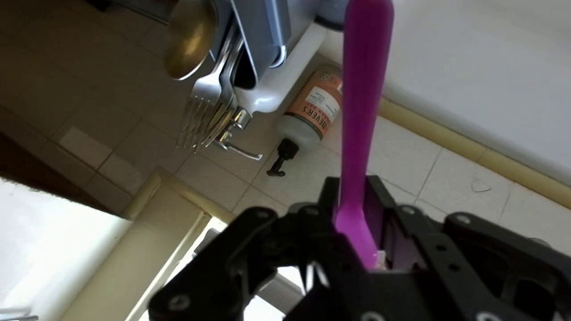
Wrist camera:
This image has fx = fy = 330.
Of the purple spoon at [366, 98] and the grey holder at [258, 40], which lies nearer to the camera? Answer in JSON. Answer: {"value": "purple spoon"}
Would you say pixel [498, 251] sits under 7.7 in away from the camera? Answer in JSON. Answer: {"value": true}
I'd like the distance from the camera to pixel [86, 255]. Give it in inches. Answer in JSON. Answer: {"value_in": 17}
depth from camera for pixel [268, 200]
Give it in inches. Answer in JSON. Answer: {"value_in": 18}
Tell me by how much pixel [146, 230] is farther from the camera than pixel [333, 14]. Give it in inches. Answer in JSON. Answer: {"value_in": 6}
